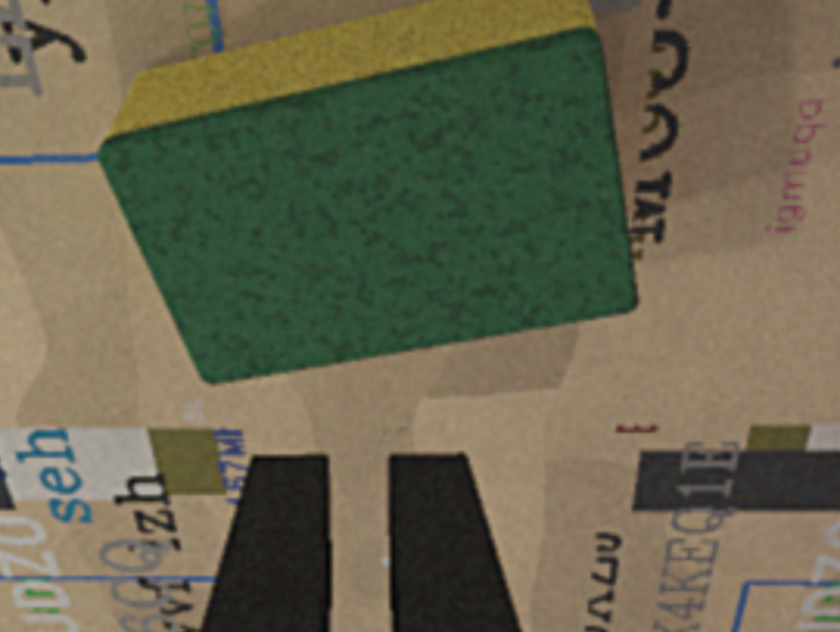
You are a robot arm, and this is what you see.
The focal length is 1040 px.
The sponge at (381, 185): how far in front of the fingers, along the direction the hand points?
Approx. 10.5 centimetres.

